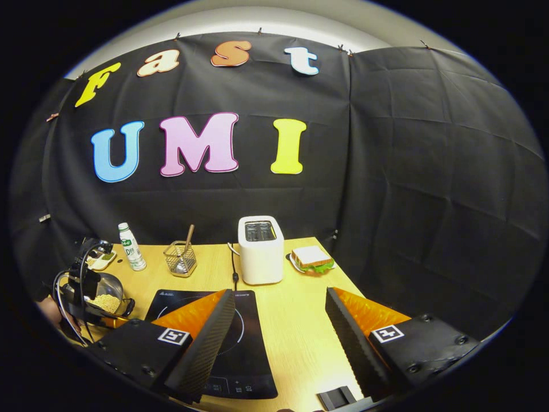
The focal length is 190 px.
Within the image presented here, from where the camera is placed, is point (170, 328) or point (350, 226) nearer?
point (170, 328)

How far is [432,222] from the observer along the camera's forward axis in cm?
58.2

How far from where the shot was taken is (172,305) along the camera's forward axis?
343 millimetres

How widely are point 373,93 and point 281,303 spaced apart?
1.226m

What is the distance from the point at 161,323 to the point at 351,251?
1119mm

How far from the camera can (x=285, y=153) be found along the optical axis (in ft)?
2.906

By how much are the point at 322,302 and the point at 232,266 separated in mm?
348

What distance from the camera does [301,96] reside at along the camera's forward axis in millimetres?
817

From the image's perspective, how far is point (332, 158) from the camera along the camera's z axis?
3.174 ft

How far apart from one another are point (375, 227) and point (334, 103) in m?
0.840

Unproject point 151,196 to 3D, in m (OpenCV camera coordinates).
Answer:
(-0.613, -0.058, 0.754)

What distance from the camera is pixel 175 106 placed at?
0.658 meters

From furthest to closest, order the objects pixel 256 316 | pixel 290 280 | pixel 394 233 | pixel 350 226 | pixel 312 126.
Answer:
pixel 350 226 > pixel 312 126 > pixel 394 233 > pixel 290 280 > pixel 256 316

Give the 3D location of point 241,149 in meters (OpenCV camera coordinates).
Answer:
(-0.160, -0.308, 0.821)

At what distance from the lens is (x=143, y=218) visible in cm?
76.9

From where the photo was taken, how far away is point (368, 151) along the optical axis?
86.6 cm

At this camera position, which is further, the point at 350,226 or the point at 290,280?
the point at 350,226

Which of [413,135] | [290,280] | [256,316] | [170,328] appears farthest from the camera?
[413,135]

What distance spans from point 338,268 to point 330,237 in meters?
0.570

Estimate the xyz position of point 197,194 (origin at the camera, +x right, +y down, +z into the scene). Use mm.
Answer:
(-371, -66, 824)

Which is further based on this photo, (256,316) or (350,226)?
(350,226)

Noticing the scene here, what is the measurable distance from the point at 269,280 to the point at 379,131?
947 mm

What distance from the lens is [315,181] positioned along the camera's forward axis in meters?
0.978
